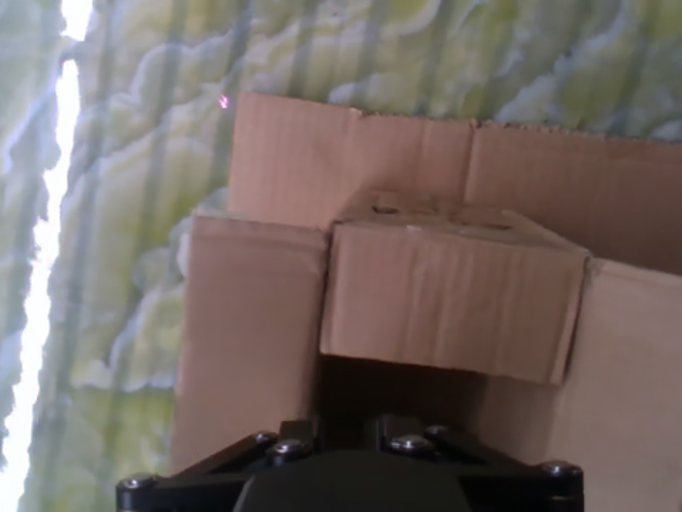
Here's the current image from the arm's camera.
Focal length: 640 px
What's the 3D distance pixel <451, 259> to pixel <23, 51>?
32.6 cm

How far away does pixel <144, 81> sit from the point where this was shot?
41.0 cm

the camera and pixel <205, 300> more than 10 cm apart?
yes

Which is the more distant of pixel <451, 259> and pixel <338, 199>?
pixel <338, 199>

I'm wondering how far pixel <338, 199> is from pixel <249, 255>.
18.7 cm

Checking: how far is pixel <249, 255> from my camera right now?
22.2 cm

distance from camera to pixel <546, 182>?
39.2 cm

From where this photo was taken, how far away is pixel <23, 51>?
41.3 cm

